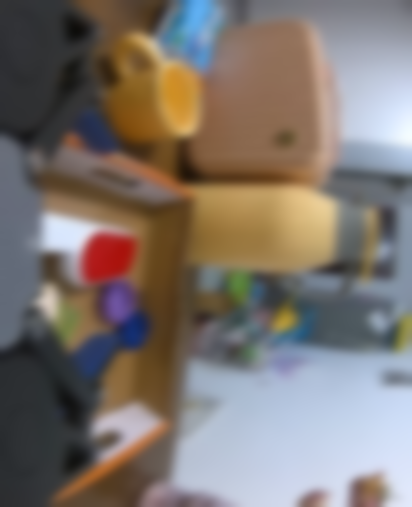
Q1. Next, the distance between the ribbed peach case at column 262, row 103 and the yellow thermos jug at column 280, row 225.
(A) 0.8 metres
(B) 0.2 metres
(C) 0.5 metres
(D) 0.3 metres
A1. B

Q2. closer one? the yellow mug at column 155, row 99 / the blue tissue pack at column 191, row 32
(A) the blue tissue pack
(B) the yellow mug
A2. B

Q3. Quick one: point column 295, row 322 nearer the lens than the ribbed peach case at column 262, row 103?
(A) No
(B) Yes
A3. A

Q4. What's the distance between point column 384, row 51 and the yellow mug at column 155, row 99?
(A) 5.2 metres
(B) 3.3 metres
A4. B

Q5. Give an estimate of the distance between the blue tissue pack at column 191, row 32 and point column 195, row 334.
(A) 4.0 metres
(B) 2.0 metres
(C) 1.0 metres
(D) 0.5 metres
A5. B

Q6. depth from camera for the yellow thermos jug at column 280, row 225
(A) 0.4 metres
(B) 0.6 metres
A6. A

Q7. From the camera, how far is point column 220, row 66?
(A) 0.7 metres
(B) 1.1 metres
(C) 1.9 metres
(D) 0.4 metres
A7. D

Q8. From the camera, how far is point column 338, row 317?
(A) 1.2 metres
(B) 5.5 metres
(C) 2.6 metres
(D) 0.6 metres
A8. C

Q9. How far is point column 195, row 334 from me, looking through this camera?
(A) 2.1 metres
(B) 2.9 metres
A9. A

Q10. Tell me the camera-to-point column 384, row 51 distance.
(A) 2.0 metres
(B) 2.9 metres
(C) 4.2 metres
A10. A

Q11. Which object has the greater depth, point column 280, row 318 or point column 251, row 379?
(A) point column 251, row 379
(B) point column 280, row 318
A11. B

